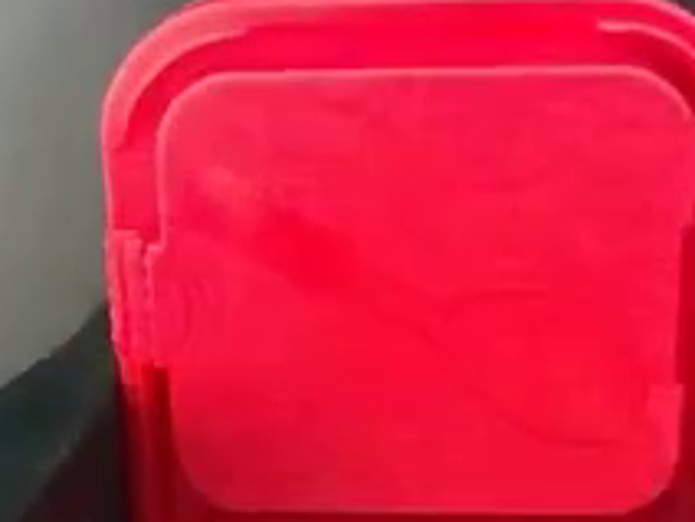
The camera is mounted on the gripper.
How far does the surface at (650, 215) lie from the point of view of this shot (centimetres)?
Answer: about 7.5 cm
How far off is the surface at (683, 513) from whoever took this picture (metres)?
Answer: about 0.083 m
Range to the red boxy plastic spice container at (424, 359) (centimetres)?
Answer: about 7.8 cm
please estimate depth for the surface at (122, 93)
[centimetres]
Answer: about 7.5 cm
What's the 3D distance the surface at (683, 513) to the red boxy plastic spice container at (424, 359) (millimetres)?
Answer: about 24 mm
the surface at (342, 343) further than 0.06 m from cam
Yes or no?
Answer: yes
